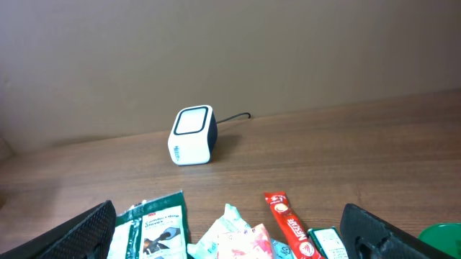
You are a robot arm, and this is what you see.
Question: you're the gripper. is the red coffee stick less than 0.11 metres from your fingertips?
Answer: no

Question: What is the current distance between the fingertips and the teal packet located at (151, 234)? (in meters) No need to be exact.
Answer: 0.28

